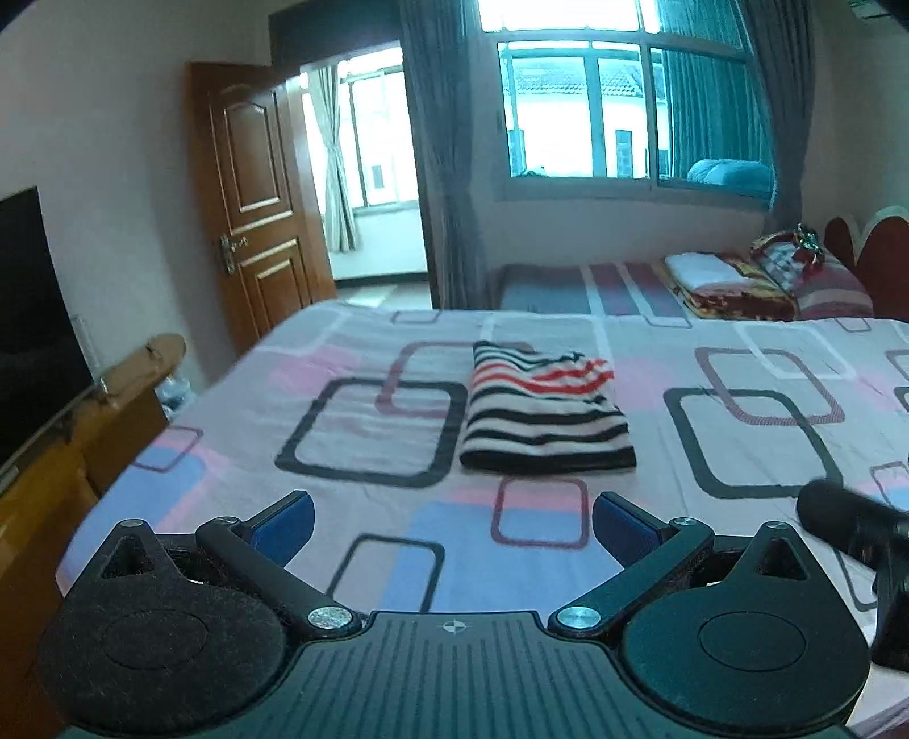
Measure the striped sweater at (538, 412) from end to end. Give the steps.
Actual span ≈ 21.9 cm
Opposite edges: (469, 404), (626, 423)
Apparent span = √((626 − 469)² + (423 − 404)²) = 158 px
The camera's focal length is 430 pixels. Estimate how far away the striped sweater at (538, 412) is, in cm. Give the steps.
Depth = focal length × actual span / apparent span = 430 × 21.9 / 158 = 59.6 cm
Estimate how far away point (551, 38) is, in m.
1.577
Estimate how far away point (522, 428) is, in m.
0.547
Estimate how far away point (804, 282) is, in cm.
132.9
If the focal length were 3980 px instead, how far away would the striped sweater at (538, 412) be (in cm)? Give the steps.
Depth = focal length × actual span / apparent span = 3980 × 21.9 / 158 = 551.7 cm
